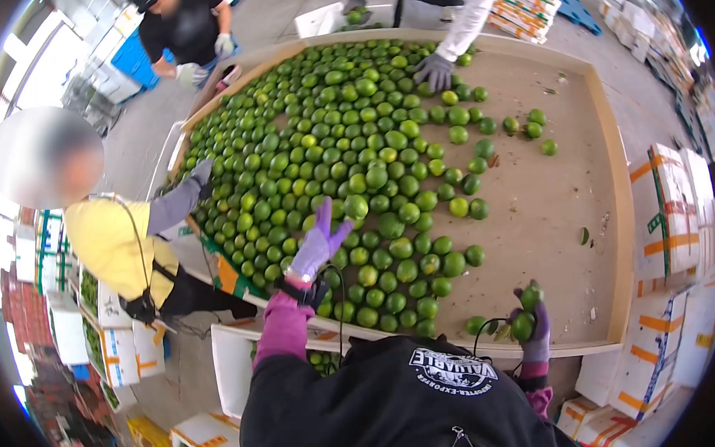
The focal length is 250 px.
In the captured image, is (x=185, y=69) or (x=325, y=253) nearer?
(x=325, y=253)

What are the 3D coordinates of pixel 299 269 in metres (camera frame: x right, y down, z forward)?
(-0.099, 0.080, 0.417)

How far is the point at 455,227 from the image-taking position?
63.0cm

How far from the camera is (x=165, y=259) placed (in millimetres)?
684

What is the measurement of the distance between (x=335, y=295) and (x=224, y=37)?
124.0 centimetres

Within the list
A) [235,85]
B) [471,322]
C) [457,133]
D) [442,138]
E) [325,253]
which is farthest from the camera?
[235,85]

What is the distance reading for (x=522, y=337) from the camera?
1.275 ft

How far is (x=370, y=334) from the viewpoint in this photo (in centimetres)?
53.8

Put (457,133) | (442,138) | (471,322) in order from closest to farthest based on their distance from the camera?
(471,322), (457,133), (442,138)

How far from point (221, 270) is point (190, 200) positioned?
0.804ft

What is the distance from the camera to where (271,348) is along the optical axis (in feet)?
1.193

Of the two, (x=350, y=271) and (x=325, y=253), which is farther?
(x=350, y=271)

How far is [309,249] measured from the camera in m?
0.435

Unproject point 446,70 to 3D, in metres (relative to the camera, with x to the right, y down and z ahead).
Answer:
(0.289, -0.484, 0.658)

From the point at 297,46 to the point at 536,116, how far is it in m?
0.981

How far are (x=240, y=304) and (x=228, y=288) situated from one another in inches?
28.75

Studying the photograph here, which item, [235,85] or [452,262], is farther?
[235,85]

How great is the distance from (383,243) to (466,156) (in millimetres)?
347

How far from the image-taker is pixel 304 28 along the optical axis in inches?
68.29

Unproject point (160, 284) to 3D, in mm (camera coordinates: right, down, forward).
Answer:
(-605, 200, 587)

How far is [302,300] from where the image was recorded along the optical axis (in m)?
0.418

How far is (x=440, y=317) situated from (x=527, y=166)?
0.496 m

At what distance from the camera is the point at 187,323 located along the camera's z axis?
4.971ft
